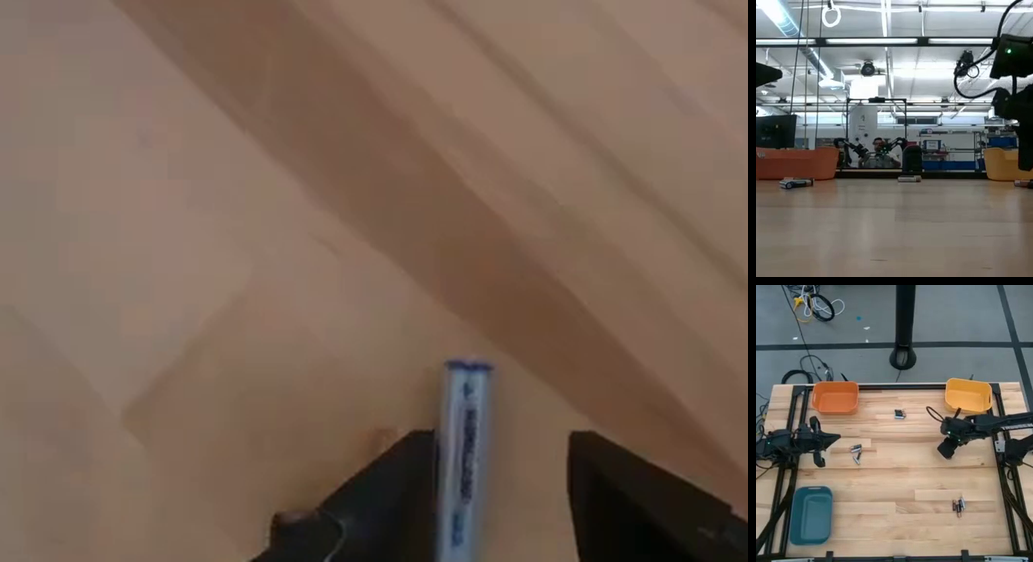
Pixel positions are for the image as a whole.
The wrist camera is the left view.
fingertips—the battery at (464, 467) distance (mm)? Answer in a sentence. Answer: Distance from the claw tips to the battery at (464, 467) is estimated at 26 mm.
